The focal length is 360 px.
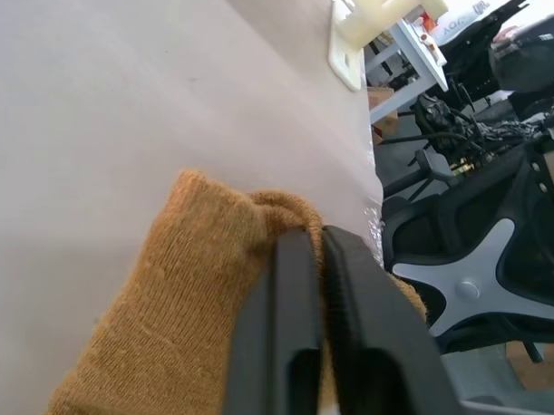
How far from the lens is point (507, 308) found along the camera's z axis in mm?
768

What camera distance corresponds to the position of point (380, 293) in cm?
6.6

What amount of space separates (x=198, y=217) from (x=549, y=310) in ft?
2.919

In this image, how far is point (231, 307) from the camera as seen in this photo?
0.093 meters

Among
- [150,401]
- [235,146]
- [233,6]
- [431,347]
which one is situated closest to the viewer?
[431,347]

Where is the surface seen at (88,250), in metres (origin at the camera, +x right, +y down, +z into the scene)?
(-0.055, 0.013, 0.104)

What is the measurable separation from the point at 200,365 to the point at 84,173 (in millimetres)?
74

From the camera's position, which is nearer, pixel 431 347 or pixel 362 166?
pixel 431 347

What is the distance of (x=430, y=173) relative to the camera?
37.47 inches

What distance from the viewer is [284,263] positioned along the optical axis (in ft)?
0.241

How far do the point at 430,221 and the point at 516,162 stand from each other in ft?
0.783

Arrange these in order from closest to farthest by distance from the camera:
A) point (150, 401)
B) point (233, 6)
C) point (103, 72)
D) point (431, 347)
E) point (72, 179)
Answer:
1. point (431, 347)
2. point (150, 401)
3. point (72, 179)
4. point (103, 72)
5. point (233, 6)

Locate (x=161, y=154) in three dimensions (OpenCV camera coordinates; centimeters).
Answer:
(-4.7, -2.2, 14.6)

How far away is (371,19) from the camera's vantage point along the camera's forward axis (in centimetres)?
29.5

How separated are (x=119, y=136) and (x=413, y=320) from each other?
12.1cm

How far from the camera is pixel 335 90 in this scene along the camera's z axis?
32.3cm

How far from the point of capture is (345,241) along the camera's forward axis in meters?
0.083

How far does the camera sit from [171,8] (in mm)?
196

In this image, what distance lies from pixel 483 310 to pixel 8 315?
3.014 ft

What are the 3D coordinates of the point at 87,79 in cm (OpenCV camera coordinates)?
(-7.3, -4.9, 13.6)

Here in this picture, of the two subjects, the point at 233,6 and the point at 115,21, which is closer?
the point at 115,21

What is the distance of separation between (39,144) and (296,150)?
0.470 feet

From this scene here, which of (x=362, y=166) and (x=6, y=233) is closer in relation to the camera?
(x=6, y=233)
